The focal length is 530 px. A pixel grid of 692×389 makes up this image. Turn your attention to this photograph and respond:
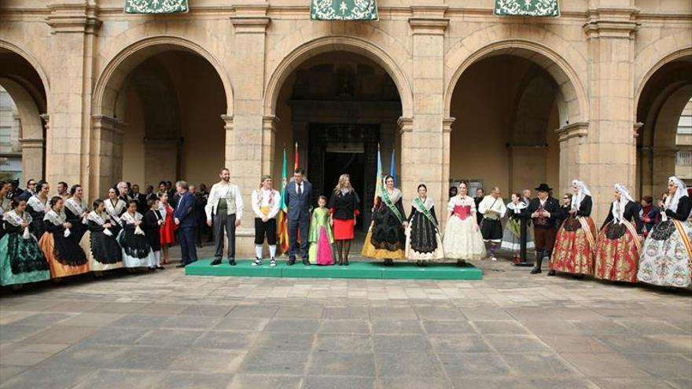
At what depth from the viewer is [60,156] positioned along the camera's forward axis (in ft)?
37.2

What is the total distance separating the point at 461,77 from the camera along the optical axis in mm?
16109

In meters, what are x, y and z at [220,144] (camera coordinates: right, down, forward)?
(-3.80, -1.52, 16.09)

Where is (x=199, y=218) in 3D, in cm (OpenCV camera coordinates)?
(-394, 66, 1430)

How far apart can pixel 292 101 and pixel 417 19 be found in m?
5.57

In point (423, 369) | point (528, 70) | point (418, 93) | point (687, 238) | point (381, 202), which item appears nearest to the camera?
point (423, 369)

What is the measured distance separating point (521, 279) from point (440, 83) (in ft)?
14.4

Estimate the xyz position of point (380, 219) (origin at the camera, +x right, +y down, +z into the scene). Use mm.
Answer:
(610, 438, 9266)

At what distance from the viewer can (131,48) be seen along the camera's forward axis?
11.5 meters

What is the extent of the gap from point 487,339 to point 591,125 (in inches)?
304

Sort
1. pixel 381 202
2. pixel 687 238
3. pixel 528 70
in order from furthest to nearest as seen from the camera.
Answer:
pixel 528 70
pixel 381 202
pixel 687 238

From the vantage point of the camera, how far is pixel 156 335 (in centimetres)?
518

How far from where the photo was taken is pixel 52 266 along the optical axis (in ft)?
26.0

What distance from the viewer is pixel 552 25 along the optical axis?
1126 cm

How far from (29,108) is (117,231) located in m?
9.57

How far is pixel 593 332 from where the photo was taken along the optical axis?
5461 mm

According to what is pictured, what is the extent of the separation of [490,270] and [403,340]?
554cm

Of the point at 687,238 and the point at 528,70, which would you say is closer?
the point at 687,238

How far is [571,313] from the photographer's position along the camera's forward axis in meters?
6.40

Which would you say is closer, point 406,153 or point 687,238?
point 687,238

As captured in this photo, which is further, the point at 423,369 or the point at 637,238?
the point at 637,238

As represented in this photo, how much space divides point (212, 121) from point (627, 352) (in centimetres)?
1361

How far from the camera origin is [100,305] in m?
6.58
